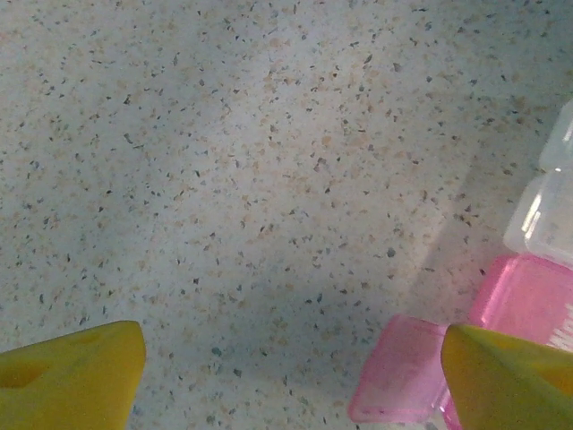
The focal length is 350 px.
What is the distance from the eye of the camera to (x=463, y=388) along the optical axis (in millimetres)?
82

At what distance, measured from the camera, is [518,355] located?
0.071 m

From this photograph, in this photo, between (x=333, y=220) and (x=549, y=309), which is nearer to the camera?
(x=549, y=309)

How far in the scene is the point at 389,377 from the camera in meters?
0.125

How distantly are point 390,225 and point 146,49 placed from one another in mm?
137

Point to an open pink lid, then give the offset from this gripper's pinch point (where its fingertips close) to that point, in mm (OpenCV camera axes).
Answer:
(398, 381), offset (39, 26, 31)

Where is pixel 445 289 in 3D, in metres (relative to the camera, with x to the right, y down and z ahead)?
(0.057, 0.027, 0.124)

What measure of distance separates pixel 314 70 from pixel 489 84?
0.217 feet

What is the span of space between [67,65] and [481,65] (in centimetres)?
18.9

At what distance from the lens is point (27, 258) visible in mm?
168

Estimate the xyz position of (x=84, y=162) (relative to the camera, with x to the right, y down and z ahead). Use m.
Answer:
(-0.096, -0.025, 0.165)

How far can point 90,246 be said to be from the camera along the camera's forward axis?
0.160 metres

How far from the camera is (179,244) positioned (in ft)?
0.491

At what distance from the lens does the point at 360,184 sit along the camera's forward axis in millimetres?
134

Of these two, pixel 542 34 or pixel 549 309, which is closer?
pixel 549 309

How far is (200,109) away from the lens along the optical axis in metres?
0.153

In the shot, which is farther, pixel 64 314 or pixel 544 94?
pixel 64 314
